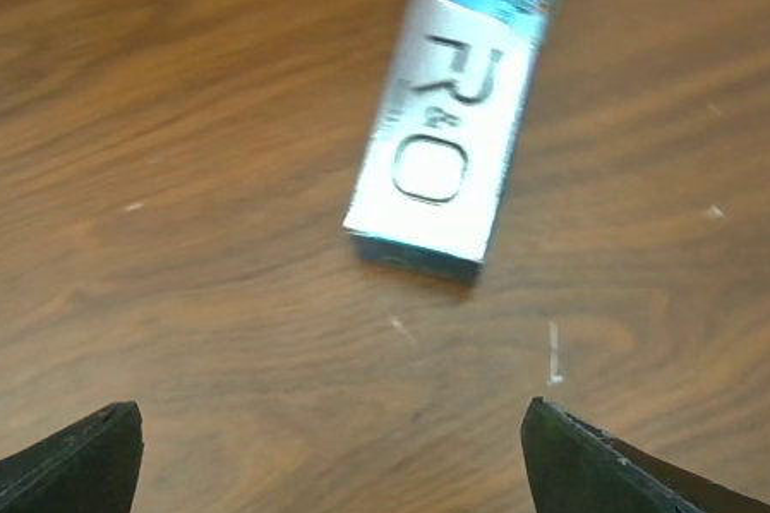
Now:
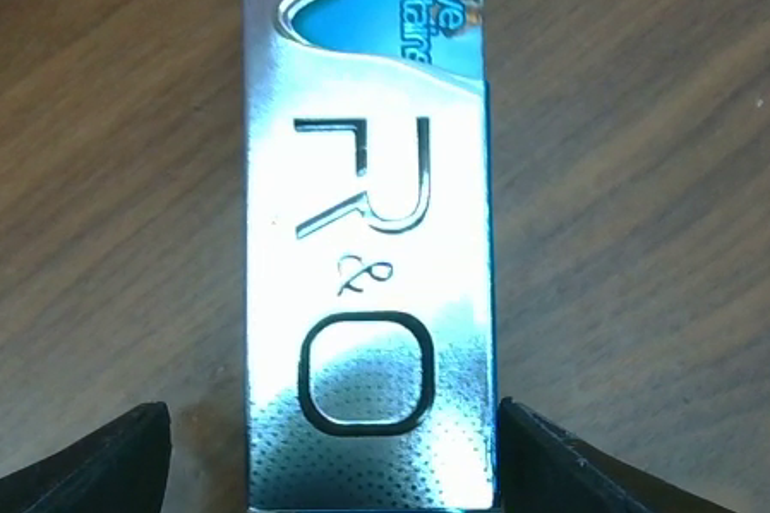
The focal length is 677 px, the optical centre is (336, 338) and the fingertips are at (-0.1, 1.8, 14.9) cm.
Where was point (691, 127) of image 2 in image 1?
[666, 112]
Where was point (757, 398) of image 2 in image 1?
[658, 281]
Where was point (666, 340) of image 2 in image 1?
[612, 230]
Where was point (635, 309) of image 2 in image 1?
[598, 206]
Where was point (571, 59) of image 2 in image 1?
[604, 54]
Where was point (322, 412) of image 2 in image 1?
[399, 183]
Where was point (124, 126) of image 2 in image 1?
[333, 22]
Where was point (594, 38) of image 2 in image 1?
[622, 46]
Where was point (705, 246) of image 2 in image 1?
[653, 182]
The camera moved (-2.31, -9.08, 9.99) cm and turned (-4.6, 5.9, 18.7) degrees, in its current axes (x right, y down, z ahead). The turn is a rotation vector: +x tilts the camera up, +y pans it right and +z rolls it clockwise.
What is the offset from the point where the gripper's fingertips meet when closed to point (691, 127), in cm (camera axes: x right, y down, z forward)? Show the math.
Same point in image 1: (666, 112)
Lens distortion: small
Corrected for the turn = (666, 112) rotated by (4.6, -5.9, -18.7) degrees = (498, -23)
Disparity in x = 498 - 691 = -193 px
Pixels from centre = 498 - 336 = 162 px
Depth = (focal length × move right - pixels from centre × move ahead) / disparity = (677 × (-2.31) - 162 × 9.99) / (-193) = (-1563.87 - 1618.38) / (-193) = -3182.25 / (-193) = 16.5 cm
Right of the camera ≈ 8.8 cm
Down from the camera ≈ -5.2 cm
Offset = (right, down, depth) - fingertips = (8.8, -5.2, 16.5) - (-0.1, 1.8, 14.9) = (8.9, -7.0, 1.6) cm
Between the fingers? no
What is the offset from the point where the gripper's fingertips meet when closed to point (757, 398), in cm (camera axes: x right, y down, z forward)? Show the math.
Same point in image 1: (658, 281)
Lens distortion: small
Corrected for the turn = (658, 281) rotated by (4.6, -5.9, -18.7) degrees = (539, 143)
Disparity in y = 143 - 398 = -255 px
Pixels from centre = 143 - 338 = -195 px
Depth = (focal length × move down - pixels from centre × move ahead) / disparity = (677 × (-9.08) - (-195) × 9.99) / (-255) = (-6147.16 - (-1948.05)) / (-255) = -4199.11 / (-255) = 16.5 cm
Right of the camera = (x - centre x) × depth / focal length = (757 - 336) × 16.5 / 677 = 10.3 cm
Down from the camera = (y - centre y) × depth / focal length = (398 - 338) × 16.5 / 677 = 1.5 cm
Offset = (right, down, depth) - fingertips = (10.3, 1.5, 16.5) - (-0.1, 1.8, 14.9) = (10.4, -0.3, 1.6) cm
Between the fingers? no
